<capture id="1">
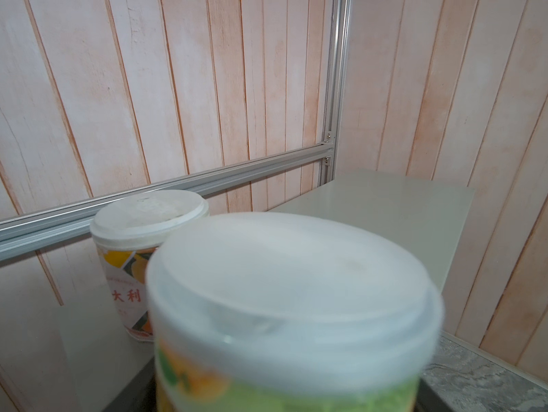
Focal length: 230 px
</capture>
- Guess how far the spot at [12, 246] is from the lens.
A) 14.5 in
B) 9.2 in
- B
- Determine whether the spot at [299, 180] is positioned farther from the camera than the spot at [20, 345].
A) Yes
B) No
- A
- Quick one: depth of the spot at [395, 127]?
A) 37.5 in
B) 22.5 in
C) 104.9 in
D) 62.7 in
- B
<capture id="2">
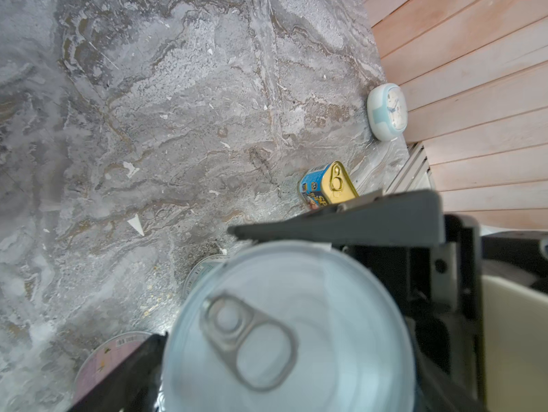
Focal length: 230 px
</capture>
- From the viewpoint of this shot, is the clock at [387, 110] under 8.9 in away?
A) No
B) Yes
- A
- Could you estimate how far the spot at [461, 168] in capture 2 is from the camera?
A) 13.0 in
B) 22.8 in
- B
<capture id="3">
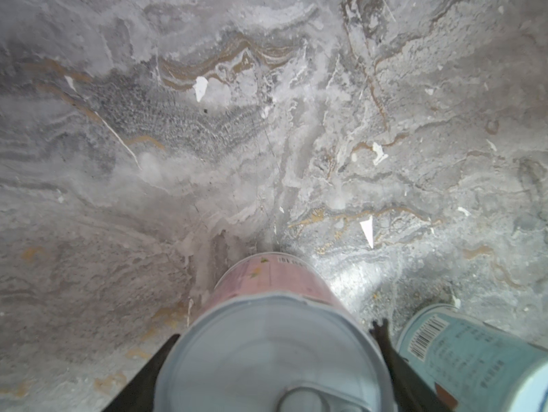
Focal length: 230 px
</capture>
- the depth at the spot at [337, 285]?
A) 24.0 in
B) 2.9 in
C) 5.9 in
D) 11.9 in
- C
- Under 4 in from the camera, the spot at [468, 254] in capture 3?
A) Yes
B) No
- B
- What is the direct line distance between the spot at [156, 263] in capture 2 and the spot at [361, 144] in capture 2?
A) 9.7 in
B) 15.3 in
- B
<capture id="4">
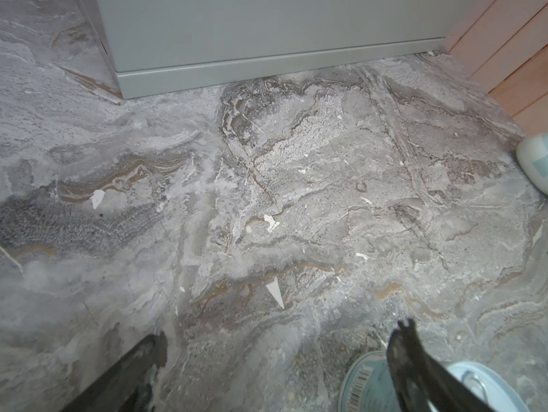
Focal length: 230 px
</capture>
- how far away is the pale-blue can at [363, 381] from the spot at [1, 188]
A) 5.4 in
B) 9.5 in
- B
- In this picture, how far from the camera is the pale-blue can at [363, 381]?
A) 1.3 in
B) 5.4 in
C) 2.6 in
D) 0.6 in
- B
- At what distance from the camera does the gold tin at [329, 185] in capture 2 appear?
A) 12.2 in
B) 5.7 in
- A
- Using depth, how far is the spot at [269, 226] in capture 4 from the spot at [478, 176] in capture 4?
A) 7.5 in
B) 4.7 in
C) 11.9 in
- C
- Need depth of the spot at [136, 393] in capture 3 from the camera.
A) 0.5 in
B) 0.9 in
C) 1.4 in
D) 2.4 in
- D
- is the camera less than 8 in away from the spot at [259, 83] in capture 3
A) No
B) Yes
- B
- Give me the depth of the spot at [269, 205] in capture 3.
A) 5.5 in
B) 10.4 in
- A
